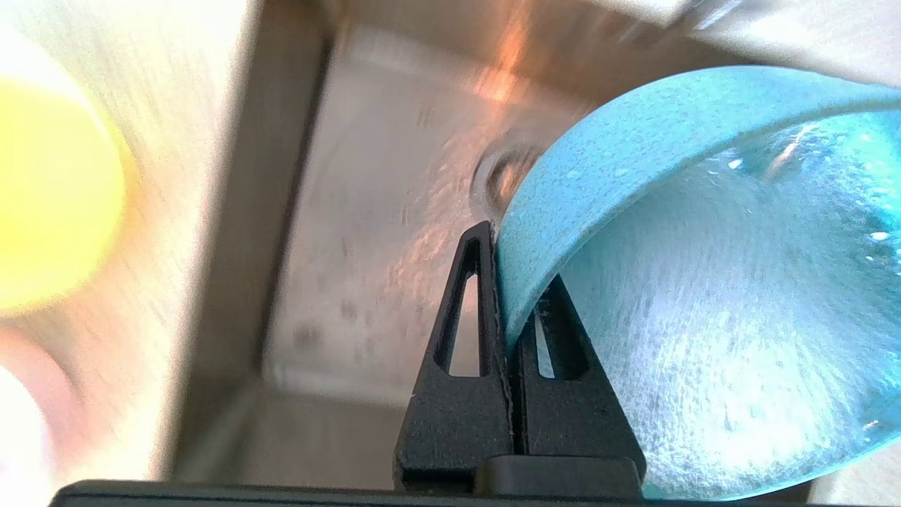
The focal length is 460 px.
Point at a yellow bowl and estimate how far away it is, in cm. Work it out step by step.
Position in the image: (60, 148)
Edge pixels: (62, 69), (62, 295)
Apparent size = 295 - 69 = 226 px
True size ≈ 11.9 cm
Distance from the camera = focal length · true size / apparent size = 460 · 11.9 / 226 = 24.2 cm
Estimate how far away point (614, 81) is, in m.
0.41
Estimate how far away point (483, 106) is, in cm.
47.9
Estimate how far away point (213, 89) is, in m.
0.25
